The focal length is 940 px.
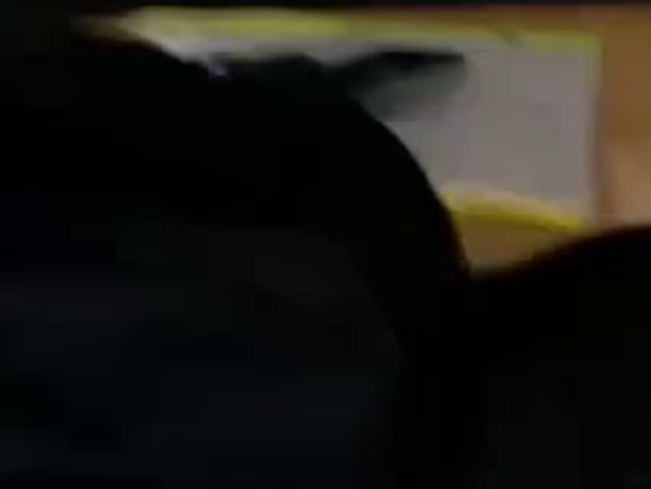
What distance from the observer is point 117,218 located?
276 millimetres

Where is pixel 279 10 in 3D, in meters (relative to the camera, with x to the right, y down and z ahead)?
(-0.032, -0.171, 0.722)

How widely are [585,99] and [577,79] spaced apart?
2.5 centimetres

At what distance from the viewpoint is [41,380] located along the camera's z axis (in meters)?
0.247

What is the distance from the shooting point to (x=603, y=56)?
0.629 metres

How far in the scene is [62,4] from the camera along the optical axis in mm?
773

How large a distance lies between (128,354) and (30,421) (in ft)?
0.100

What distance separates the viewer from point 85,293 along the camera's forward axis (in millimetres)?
261

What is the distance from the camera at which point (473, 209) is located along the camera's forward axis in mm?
495

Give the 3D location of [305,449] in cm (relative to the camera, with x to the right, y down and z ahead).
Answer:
(-0.5, 5.6, 25.3)

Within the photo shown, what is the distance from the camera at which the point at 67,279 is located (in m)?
0.261

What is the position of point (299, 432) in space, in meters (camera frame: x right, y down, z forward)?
(-0.007, 0.052, 0.256)

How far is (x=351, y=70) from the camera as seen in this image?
2.052 ft

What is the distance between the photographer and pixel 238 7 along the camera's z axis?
2.406 ft

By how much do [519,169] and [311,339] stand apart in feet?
0.901
